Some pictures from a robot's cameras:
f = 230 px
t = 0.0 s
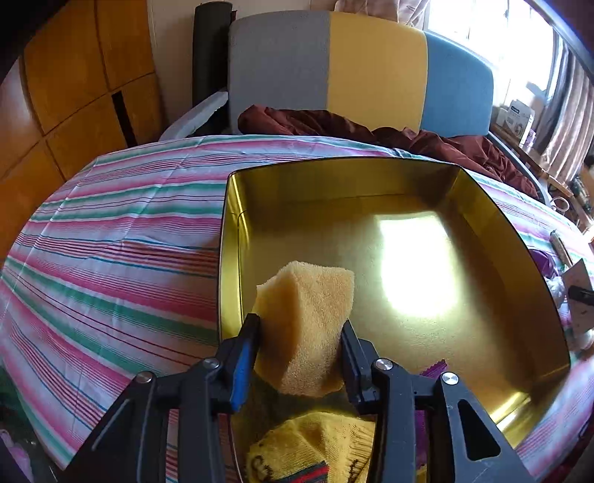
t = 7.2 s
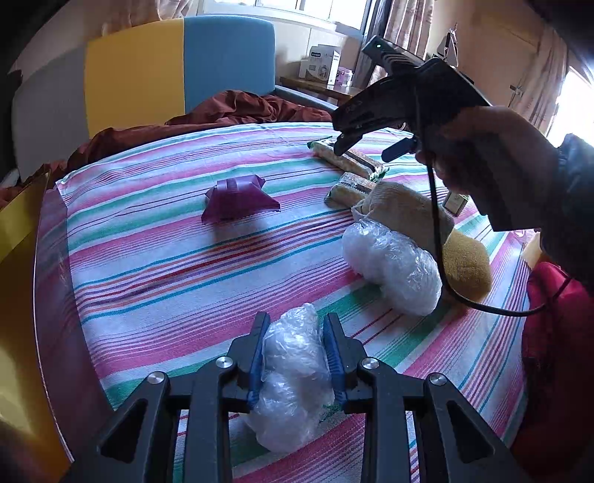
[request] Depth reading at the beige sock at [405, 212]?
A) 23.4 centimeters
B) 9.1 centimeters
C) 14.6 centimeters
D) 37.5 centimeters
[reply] C
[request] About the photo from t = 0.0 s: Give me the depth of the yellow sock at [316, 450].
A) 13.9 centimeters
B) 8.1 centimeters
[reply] B
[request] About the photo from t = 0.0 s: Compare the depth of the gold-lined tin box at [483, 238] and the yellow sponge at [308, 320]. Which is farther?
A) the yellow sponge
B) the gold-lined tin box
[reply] B
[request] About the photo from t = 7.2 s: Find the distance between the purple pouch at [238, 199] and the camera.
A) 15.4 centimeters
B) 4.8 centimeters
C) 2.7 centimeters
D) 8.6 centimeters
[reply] A
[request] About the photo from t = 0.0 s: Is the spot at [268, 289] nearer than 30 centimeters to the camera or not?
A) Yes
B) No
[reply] A
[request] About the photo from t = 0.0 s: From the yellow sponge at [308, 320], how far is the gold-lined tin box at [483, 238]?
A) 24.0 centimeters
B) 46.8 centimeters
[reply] A
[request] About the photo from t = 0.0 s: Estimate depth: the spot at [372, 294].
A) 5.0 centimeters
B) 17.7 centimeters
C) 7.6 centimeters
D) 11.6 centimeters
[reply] B
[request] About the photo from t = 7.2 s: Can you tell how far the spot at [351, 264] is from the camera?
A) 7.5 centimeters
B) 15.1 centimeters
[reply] B
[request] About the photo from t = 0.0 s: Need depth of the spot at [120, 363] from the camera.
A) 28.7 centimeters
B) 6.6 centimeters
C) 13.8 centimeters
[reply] C
